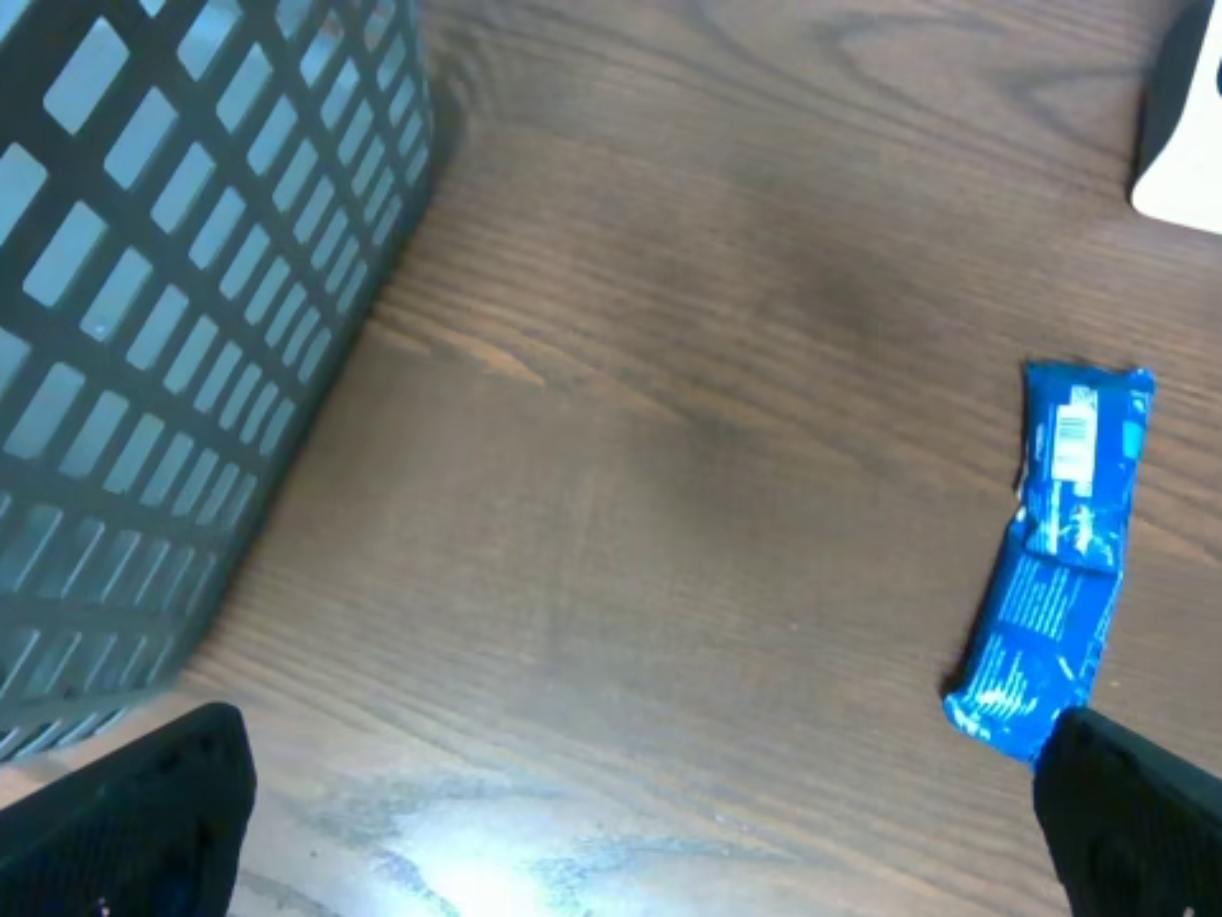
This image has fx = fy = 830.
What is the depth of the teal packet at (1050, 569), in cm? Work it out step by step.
Physical size ~ 18.8 cm
Endpoints: (1005, 753), (1100, 370)
Size in the image = sqrt((1100 - 1005)**2 + (753 - 370)**2) = 395 px
Distance = focal length * physical size / size in the image = 830 * 18.8 / 395 = 39.5 cm
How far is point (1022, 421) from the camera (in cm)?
41.9
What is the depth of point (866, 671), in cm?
38.6
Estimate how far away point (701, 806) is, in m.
0.370
